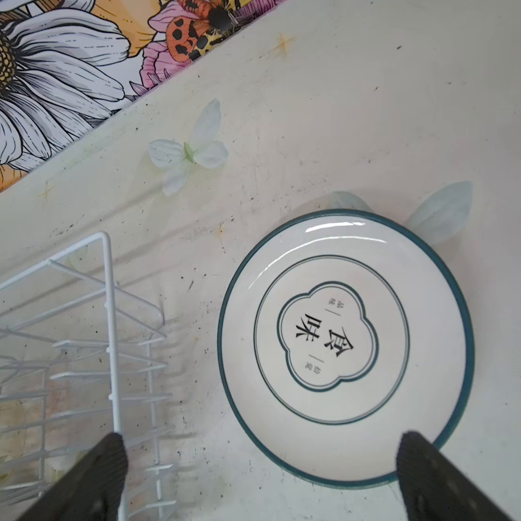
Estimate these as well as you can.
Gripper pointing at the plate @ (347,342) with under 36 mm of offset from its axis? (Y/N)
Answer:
N
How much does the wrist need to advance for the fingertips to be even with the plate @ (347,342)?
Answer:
120 mm
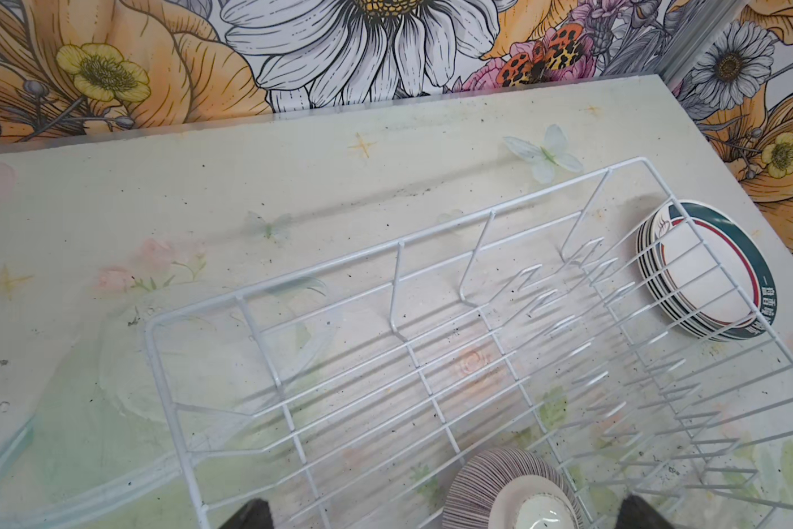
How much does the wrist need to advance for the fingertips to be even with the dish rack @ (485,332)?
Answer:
279 mm
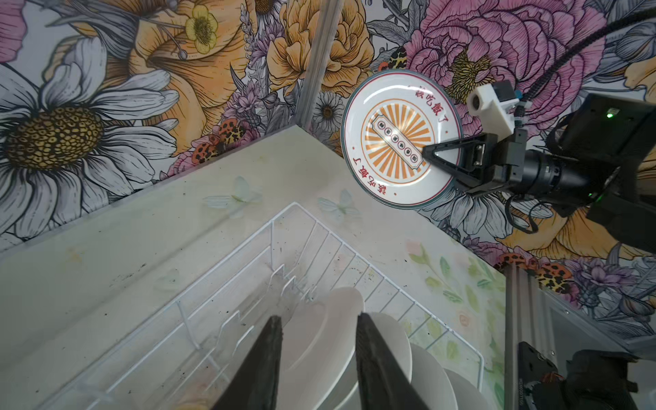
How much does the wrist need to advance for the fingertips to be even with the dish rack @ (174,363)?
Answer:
117 mm
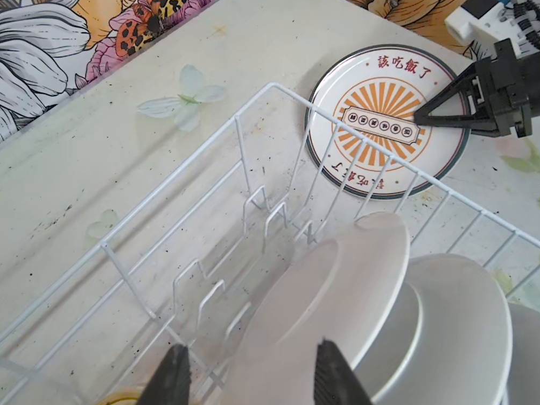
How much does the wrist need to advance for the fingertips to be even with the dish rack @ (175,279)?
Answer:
201 mm
